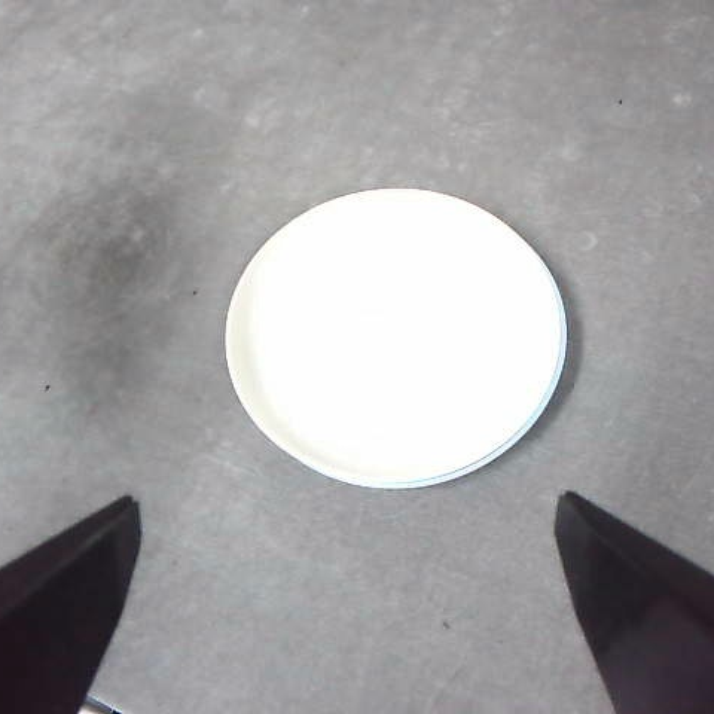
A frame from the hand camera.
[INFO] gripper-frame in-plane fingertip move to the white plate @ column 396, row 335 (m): 0.031 to the right and 0.074 down
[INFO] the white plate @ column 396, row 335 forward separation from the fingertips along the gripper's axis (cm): 30.8
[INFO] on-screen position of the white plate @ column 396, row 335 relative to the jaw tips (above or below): above
